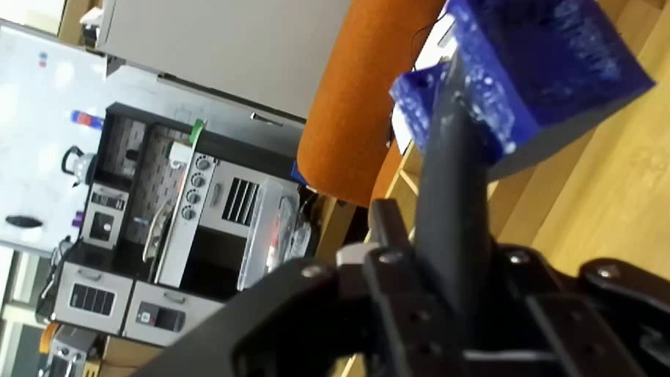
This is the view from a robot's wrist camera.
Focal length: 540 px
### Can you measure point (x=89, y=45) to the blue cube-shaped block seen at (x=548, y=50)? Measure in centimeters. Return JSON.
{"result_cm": 127.0}

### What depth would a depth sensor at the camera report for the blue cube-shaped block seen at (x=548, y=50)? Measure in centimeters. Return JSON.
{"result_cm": 13.7}

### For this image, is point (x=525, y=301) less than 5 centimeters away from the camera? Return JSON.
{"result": false}

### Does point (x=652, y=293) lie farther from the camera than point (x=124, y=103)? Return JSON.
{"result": false}

